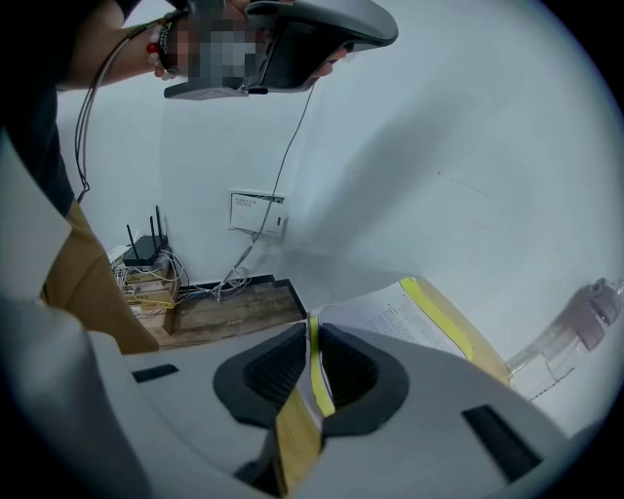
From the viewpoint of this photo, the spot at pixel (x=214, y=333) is 72.0 cm away.
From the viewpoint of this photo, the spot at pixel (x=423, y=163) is 31.8 cm away.
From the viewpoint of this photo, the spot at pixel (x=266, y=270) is 101.4 cm away.
